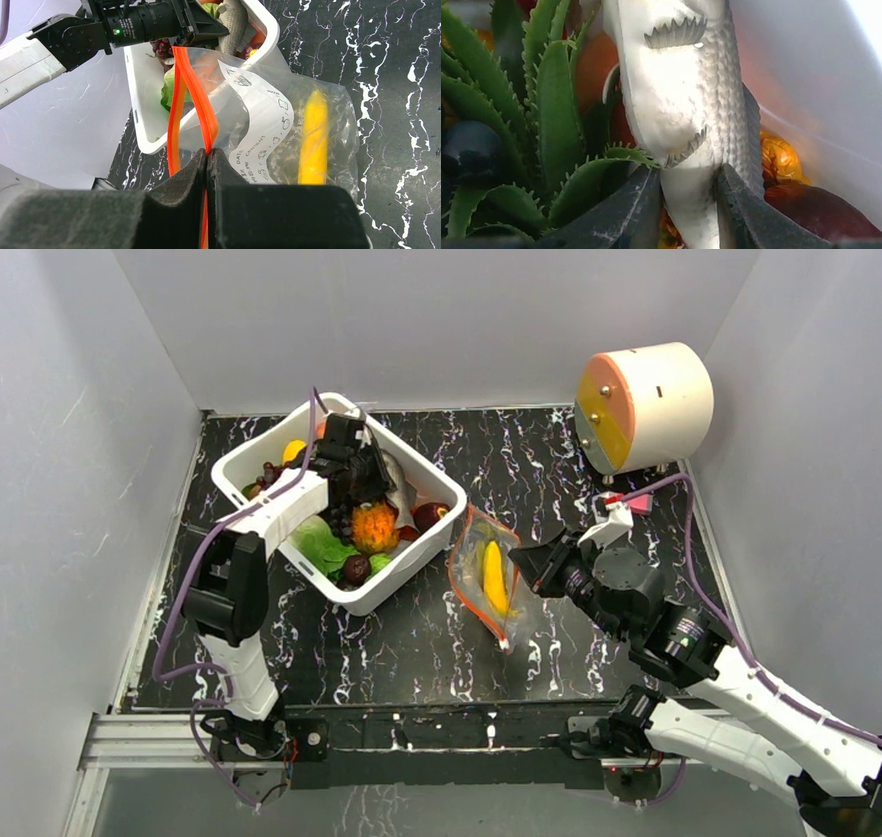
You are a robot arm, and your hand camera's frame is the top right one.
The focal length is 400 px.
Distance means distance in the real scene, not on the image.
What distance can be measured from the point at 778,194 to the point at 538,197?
0.123 m

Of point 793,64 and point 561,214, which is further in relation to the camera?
point 793,64

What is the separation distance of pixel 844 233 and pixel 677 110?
113 mm

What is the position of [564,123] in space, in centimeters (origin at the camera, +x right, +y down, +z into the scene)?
(-3.1, 0.0, 13.1)

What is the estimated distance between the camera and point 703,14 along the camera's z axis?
0.132m

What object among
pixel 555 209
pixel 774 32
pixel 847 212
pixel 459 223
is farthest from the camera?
pixel 847 212

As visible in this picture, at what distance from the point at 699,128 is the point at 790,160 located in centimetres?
10.4

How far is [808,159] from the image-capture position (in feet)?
0.722

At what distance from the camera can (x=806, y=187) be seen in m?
0.207

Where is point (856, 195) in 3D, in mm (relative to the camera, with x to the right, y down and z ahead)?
(105, 38, 206)

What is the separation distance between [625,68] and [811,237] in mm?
78

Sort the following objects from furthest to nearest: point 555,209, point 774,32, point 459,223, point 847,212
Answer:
point 847,212 → point 774,32 → point 555,209 → point 459,223

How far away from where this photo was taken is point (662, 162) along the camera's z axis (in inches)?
5.28

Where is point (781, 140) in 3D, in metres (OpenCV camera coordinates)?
(0.068, 0.009, 0.220)

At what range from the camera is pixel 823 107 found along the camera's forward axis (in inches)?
6.67

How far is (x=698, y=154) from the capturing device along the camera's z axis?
13.3cm

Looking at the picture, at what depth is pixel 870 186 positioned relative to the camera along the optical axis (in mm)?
189

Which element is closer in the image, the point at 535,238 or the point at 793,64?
the point at 535,238

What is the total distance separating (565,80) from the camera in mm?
126

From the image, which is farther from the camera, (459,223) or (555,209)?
(555,209)

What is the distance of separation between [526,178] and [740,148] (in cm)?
7.5

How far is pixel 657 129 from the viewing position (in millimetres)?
130
